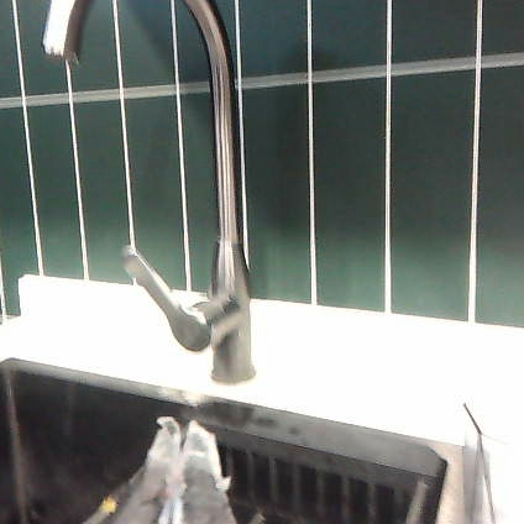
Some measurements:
how far forward must the claw go to be level with the faucet seen at column 225, row 177
[A] 12.1 centimetres [B] 22.2 centimetres [C] 40.8 centimetres
[C] 40.8 centimetres
